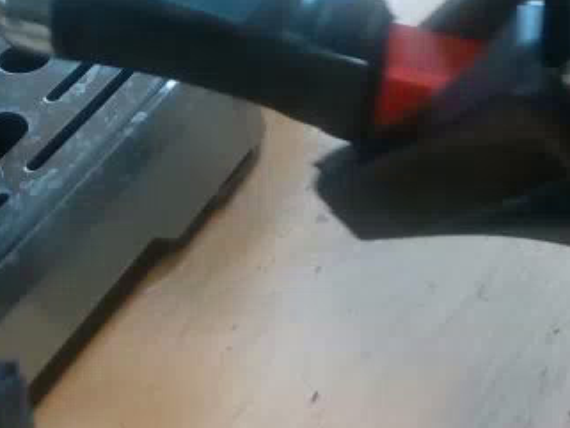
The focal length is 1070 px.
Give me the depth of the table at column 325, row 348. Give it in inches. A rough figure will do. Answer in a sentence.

The table at column 325, row 348 lies at roughly 15 inches from the camera.

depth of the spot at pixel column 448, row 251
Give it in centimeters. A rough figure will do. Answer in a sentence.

Along the camera's viewing axis, the spot at pixel column 448, row 251 is 41 centimeters out.

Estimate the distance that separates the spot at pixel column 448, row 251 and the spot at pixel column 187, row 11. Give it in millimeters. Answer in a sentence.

From the spot at pixel column 448, row 251 to the spot at pixel column 187, row 11 it is 191 millimeters.

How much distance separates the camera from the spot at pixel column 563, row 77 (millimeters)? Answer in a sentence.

In this image, the depth of the spot at pixel column 563, row 77 is roughly 196 millimeters.

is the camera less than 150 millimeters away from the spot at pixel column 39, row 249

No

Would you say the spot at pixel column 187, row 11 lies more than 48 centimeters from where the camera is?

No

